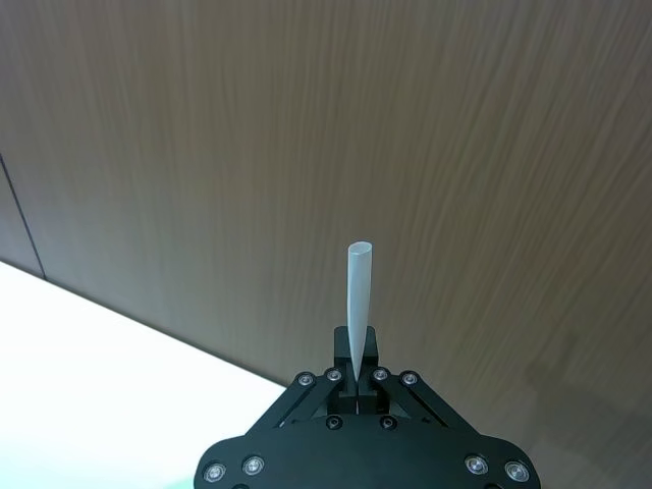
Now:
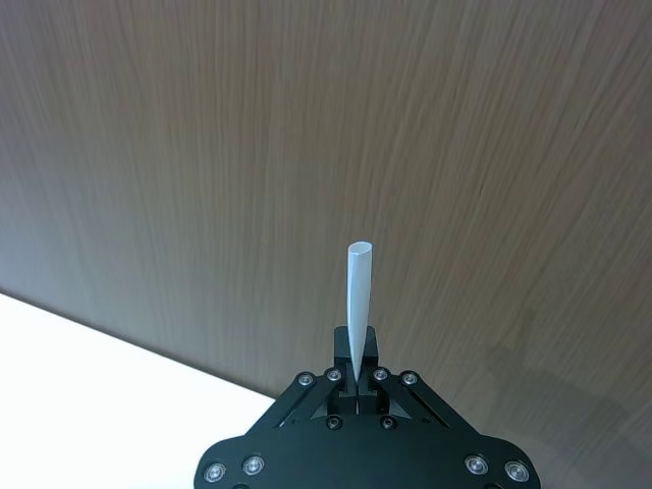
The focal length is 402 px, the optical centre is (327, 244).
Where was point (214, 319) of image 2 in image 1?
[276, 327]
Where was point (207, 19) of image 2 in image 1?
[295, 84]
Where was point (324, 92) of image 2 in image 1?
[390, 144]
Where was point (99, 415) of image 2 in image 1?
[175, 408]
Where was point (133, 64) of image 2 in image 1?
[228, 116]
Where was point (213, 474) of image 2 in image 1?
on the gripper
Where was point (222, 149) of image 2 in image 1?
[298, 185]
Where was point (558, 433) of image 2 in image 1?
[589, 442]
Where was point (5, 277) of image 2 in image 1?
[90, 284]
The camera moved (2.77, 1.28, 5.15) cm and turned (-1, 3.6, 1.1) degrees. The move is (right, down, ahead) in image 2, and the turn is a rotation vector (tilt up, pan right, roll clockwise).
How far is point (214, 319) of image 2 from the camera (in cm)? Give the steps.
Same point in image 1: (276, 327)
Lens distortion: small
Corrected for the turn = (276, 327) rotated by (1, -3.6, -1.1) degrees = (252, 322)
Shift in x = 252 − 214 = 38 px
Pixels from centre = 252 − 327 = -75 px
Depth = (focal length × move right − pixels from centre × move ahead) / shift = (402 × 2.77 − (-75) × 5.15) / 38 = (1113.54 − (-386.25)) / 38 = 1499.79 / 38 = 39.5 cm
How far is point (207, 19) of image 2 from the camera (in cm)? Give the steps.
Same point in image 1: (295, 84)
Lens distortion: small
Corrected for the turn = (295, 84) rotated by (1, -3.6, -1.1) degrees = (266, 76)
Shift in x = 266 − 207 = 59 px
Pixels from centre = 266 − 327 = -61 px
Depth = (focal length × move right − pixels from centre × move ahead) / shift = (402 × 2.77 − (-61) × 5.15) / 59 = (1113.54 − (-314.15)) / 59 = 1427.69 / 59 = 24.2 cm
